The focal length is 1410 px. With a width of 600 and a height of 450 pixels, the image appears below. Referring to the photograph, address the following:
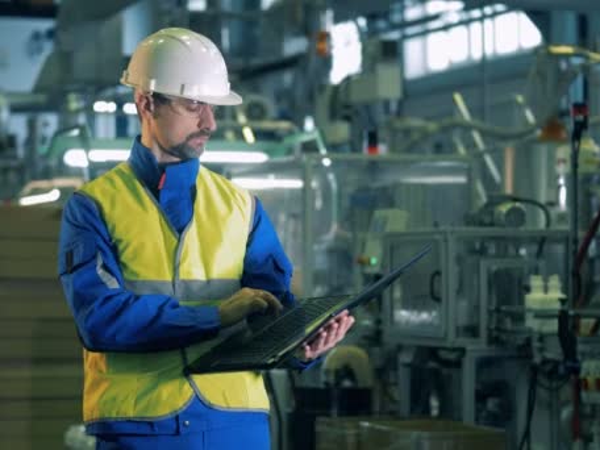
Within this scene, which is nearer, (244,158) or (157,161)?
(157,161)

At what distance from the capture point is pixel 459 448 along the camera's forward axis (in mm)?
5218

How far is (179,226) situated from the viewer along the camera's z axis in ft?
9.94

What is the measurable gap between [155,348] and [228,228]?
0.32 m

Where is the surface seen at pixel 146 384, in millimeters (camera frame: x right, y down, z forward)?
(-320, 334, 2950)

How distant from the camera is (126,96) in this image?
8426mm

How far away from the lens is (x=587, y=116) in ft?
19.5

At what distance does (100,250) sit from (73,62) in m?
8.45

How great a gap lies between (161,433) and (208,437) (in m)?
0.10

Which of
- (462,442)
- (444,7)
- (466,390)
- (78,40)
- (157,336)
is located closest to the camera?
(157,336)

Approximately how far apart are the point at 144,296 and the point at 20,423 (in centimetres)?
358

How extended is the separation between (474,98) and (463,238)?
9.18m

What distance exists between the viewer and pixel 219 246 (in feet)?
9.99

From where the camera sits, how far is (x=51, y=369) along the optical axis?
631cm

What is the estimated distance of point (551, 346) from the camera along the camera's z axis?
5.86 m

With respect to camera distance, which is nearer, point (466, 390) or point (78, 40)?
point (466, 390)

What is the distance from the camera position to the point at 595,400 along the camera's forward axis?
511 cm

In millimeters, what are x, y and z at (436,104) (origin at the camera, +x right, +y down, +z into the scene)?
(1577, -1394, 16378)

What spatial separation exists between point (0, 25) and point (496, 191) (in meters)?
12.5

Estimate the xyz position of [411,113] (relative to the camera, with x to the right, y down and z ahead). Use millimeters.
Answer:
(1327, -1327, 16875)

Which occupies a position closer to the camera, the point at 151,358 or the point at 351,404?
the point at 151,358

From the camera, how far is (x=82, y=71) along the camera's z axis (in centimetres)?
1093

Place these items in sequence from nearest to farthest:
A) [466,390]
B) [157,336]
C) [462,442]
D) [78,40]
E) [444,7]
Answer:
[157,336]
[462,442]
[466,390]
[78,40]
[444,7]
